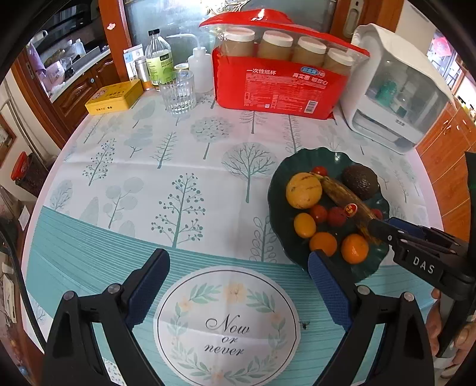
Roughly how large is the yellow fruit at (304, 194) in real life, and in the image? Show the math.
Actual span ≈ 5.2 cm
Edge pixels: (304, 172), (304, 208)
Span in pixels = 208 − 172 = 36 px
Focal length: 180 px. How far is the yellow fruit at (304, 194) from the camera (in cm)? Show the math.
Depth = focal length × actual span / span in pixels = 180 × 5.2 / 36 = 26.0 cm
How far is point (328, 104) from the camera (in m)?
0.340
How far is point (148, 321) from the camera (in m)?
0.198
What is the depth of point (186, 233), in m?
0.260
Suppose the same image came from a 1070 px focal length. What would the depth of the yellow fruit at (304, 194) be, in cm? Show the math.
Depth = focal length × actual span / span in pixels = 1070 × 5.2 / 36 = 154.6 cm
